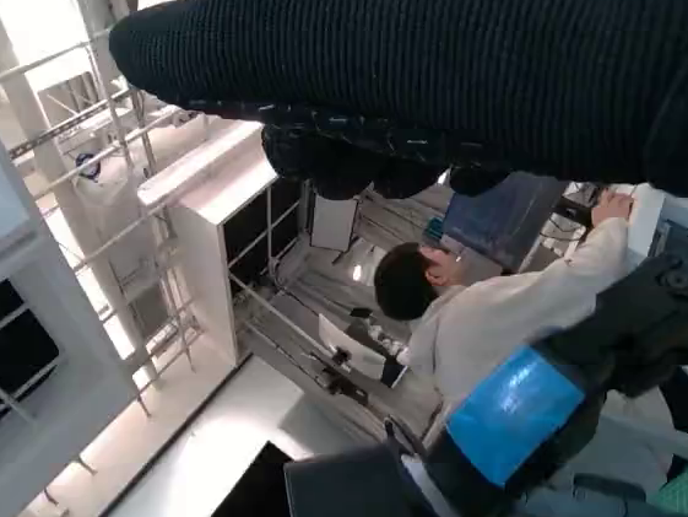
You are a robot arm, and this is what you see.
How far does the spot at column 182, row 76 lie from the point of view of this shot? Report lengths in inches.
3.1 inches
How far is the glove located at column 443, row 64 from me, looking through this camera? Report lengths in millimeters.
62 millimeters
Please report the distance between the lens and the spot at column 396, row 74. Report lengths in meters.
0.065 meters
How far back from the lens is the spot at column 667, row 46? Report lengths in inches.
2.0 inches
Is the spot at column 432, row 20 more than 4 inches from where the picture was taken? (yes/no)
no
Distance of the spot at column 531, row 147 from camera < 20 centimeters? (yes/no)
yes
